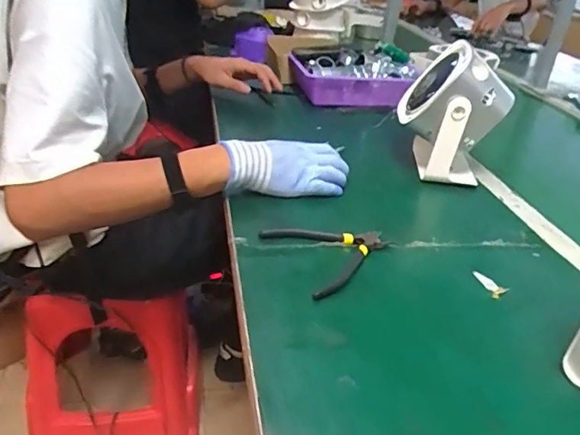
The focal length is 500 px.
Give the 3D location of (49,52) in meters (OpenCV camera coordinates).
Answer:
(-0.283, -0.194, 0.591)

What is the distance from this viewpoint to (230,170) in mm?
611

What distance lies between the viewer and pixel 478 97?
69.5 cm

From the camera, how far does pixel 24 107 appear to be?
1.941 feet

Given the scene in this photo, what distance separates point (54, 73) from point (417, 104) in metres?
0.490

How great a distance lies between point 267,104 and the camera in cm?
103.0

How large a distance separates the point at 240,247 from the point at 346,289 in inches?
5.08

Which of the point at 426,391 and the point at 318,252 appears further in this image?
the point at 318,252

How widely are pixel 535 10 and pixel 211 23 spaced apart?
5.031 ft

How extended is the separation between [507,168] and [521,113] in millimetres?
154

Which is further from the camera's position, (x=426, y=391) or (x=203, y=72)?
(x=203, y=72)

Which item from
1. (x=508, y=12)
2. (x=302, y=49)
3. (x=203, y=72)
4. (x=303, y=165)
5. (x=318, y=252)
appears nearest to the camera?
(x=318, y=252)

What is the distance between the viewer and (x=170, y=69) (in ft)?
3.314

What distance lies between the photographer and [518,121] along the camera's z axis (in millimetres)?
1395

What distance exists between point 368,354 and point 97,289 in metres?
0.633

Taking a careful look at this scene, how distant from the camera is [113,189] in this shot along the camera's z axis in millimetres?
593

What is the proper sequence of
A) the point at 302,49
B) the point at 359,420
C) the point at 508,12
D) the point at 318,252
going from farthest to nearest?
the point at 508,12
the point at 302,49
the point at 318,252
the point at 359,420

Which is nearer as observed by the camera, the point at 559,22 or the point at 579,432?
the point at 579,432

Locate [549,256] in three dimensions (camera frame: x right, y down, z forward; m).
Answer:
(0.315, 0.048, 0.610)

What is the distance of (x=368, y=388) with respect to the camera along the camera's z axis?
410 mm

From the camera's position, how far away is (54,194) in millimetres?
576

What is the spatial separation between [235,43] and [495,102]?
32.92 inches

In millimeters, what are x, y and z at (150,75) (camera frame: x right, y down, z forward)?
(-297, -302, 1073)
